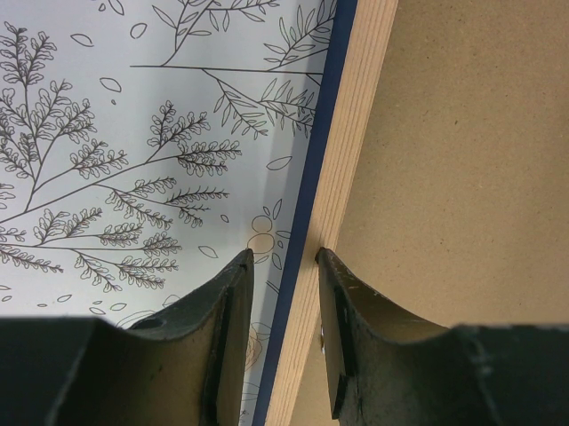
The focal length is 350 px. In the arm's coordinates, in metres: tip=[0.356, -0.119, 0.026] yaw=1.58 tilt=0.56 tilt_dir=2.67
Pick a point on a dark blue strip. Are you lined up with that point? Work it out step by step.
Dark blue strip: pixel (307, 188)
Going straight down, the gripper lands at: (275, 242)
Gap right in the picture ≈ 0.012 m
Gap up in the picture ≈ 0.029 m
Picture right, in the arm's axes = (cos(yaw), sin(yaw)) = (cos(1.58), sin(1.58)) = (-0.009, 1.000)
Picture up, in the arm's axes = (-sin(yaw), cos(yaw)) = (-1.000, -0.009)
Move = gap right × picture right + gap up × picture up = 0.012 × (-0.009, 1.000) + 0.029 × (-1.000, -0.009) = (-0.029, 0.012) m
Goal = tip + move = (0.356, -0.119) + (-0.029, 0.012) = (0.327, -0.107) m
Length of the move = √((-0.029)² + 0.012²) = 0.031 m
Lined up (within 0.02 m)? 0.031 ≥ 0.02, so no
